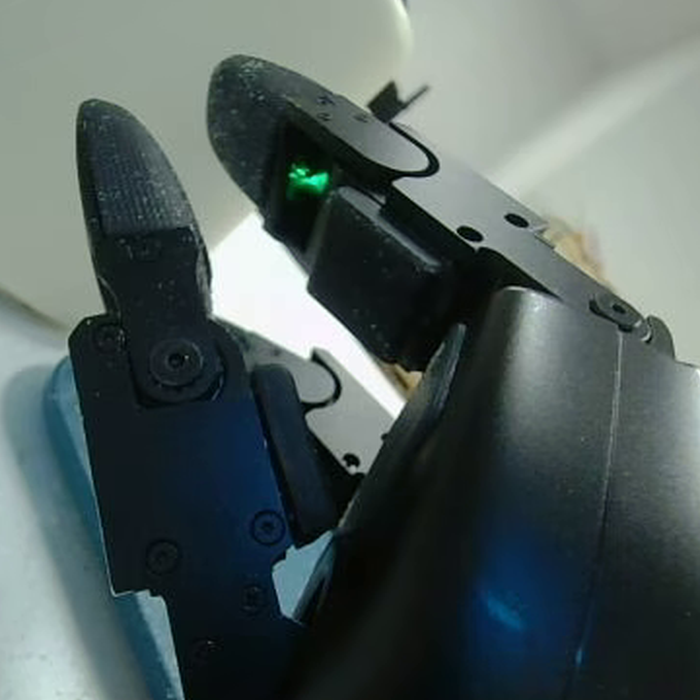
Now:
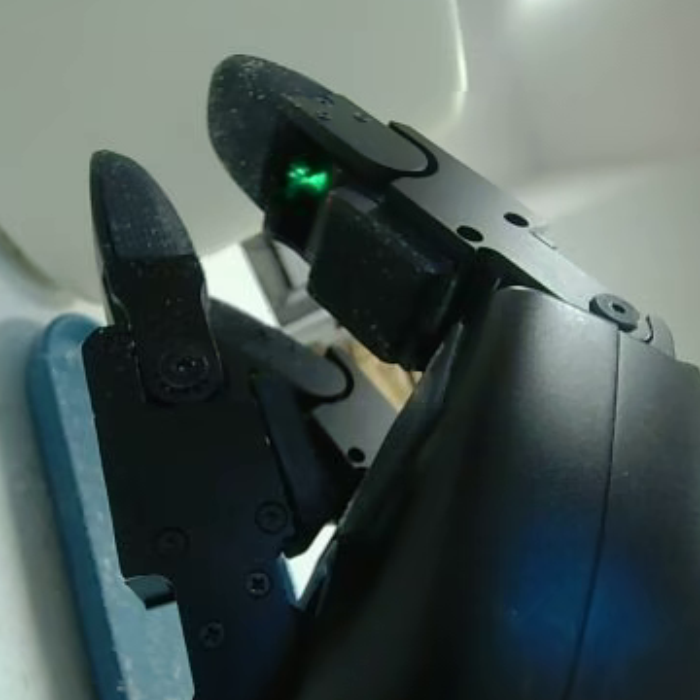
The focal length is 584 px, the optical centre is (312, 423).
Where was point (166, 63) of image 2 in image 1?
[101, 88]
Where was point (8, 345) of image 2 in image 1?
[25, 393]
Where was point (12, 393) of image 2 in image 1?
[35, 437]
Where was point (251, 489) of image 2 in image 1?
moved
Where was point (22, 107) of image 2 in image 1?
out of view
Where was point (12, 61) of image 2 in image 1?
out of view
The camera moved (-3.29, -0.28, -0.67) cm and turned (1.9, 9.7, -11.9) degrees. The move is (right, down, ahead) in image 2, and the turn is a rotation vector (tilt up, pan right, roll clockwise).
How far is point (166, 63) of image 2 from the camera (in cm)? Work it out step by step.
In image 1: (101, 88)
Lens distortion: small
Corrected for the turn = (101, 88) rotated by (-1.9, -9.7, 11.9) degrees = (66, 43)
Shift in x = 66 - 166 = -100 px
Pixels from centre = 66 - 312 = -246 px
Depth = (focal length * move right - pixels from centre * move ahead) / shift = (584 * (-3.29) - (-246) * (-0.67)) / (-100) = (-1921.36 - 164.82) / (-100) = -2086.18 / (-100) = 20.9 cm
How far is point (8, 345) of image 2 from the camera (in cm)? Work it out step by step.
In image 1: (25, 393)
Lens distortion: small
Corrected for the turn = (25, 393) rotated by (-1.9, -9.7, 11.9) degrees = (-96, 335)
Shift in x = -96 - 8 = -104 px
Pixels from centre = -96 - 312 = -408 px
Depth = (focal length * move right - pixels from centre * move ahead) / shift = (584 * (-3.29) - (-408) * (-0.67)) / (-104) = (-1921.36 - 273.36) / (-104) = -2194.72 / (-104) = 21.1 cm
